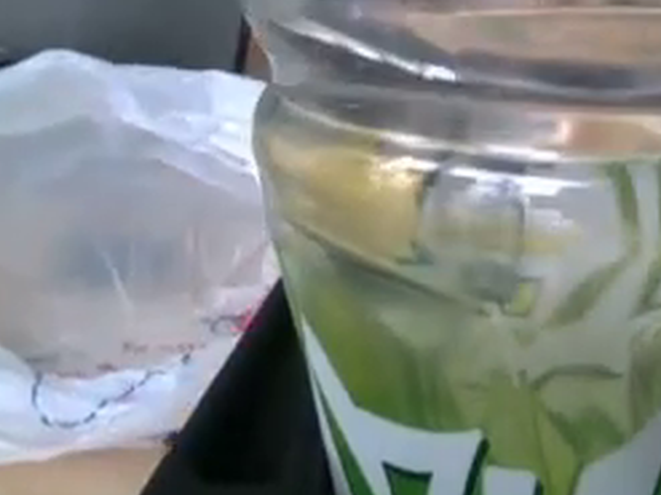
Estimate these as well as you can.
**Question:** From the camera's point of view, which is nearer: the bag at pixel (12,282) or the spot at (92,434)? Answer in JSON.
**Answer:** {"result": "spot at (92,434)"}

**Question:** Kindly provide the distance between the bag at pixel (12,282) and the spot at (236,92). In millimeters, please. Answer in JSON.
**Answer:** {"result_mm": 191}

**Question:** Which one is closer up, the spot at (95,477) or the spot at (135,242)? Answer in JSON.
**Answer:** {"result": "spot at (95,477)"}

